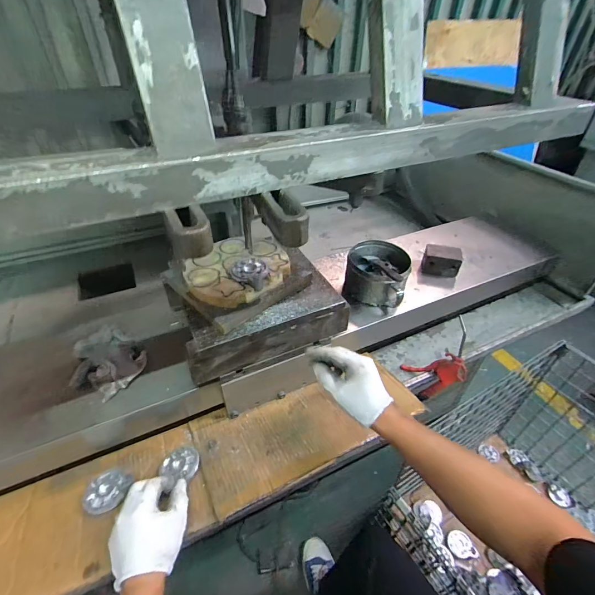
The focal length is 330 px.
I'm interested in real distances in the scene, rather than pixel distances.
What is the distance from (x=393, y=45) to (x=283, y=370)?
529 millimetres

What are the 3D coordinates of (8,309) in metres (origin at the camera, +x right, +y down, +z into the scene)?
(-0.750, 0.030, 0.859)

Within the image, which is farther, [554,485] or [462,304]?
[554,485]

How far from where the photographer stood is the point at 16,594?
413 mm

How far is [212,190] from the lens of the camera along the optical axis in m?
0.29

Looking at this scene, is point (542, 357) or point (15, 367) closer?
point (15, 367)

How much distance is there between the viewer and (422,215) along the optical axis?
123.9 centimetres

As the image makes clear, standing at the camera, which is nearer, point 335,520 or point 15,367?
point 15,367

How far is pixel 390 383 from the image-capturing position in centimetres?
69.5

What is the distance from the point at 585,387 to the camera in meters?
0.99

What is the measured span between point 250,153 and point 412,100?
196mm

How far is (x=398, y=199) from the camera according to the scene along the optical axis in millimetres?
1320

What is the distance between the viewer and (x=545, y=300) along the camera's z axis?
0.94 m

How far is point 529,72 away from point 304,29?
109.5 cm

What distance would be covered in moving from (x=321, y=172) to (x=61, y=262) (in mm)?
989

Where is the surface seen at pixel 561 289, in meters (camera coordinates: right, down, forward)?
(0.734, -0.024, 0.936)

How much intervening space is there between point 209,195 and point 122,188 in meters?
0.07

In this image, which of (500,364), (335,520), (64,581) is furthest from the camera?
(500,364)

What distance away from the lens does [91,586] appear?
425 mm

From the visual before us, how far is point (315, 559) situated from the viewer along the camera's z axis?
1041mm

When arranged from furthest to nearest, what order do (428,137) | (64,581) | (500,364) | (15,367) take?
(500,364) > (15,367) > (64,581) > (428,137)

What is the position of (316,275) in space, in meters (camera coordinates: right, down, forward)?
(0.035, -0.041, 0.616)

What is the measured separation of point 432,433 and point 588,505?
45.24 inches
